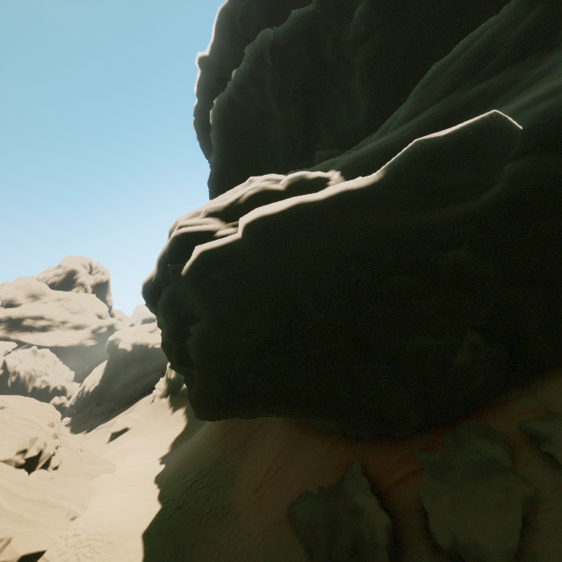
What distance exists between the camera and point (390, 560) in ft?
20.7

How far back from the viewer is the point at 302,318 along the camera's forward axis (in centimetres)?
699

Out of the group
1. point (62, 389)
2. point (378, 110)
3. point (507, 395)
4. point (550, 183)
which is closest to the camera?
point (550, 183)

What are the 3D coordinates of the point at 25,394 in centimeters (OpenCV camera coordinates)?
(-4993, 2226, 5500)

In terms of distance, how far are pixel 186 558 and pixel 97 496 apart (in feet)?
30.0

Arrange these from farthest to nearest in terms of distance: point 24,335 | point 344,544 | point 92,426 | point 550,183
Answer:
point 24,335 > point 92,426 > point 344,544 > point 550,183

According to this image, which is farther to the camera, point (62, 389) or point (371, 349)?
point (62, 389)

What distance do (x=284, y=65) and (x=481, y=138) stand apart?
2168 cm

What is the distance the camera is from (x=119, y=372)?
49344 mm

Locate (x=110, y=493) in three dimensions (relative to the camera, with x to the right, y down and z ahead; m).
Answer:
(-9.79, 12.21, 16.11)

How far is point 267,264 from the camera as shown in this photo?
7.04m

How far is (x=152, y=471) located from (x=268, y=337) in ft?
57.0

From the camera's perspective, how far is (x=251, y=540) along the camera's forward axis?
9.26 metres

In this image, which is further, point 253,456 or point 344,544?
point 253,456

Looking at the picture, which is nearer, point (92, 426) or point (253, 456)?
point (253, 456)

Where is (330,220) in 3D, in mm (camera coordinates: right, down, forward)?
(1063, -1289, 6020)

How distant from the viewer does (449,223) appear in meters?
6.14

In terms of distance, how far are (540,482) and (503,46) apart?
1208 centimetres

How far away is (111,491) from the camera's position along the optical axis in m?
16.5

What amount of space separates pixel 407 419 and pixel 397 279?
3.81 m

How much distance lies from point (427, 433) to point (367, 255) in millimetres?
5687

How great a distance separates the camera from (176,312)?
878 cm

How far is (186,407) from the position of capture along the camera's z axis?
99.2ft
